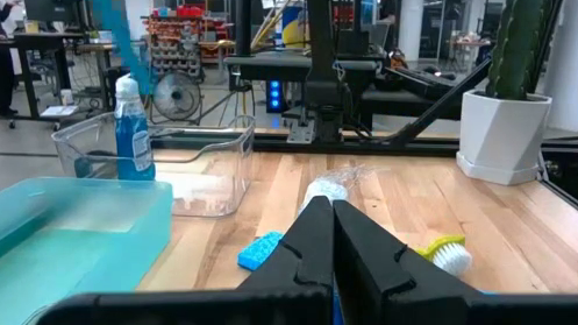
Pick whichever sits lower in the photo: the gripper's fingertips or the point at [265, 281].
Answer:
The point at [265, 281].
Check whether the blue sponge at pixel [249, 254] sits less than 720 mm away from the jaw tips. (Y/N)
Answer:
Y.
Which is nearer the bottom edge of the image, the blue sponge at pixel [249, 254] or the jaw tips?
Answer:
The blue sponge at pixel [249, 254].
